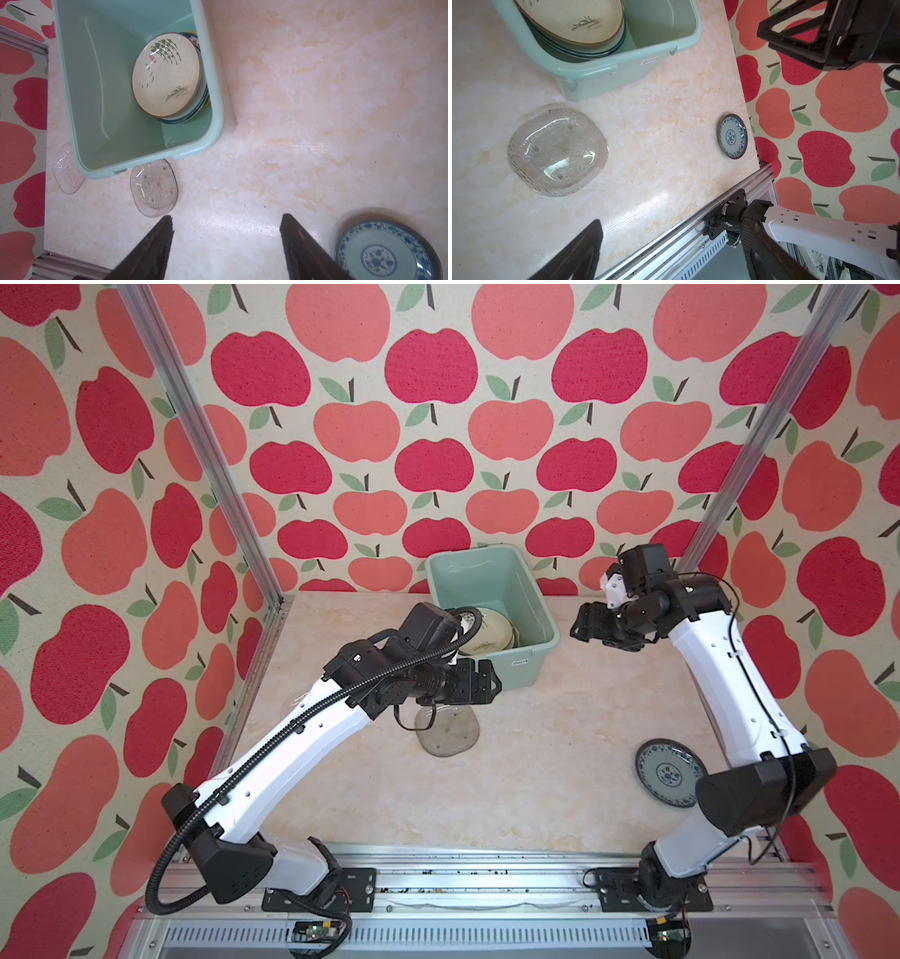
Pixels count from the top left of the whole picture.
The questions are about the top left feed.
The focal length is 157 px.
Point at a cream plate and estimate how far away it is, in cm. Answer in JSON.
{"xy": [167, 75], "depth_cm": 36.9}
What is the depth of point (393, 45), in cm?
29.0
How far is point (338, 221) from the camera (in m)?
0.310
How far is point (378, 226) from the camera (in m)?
0.286
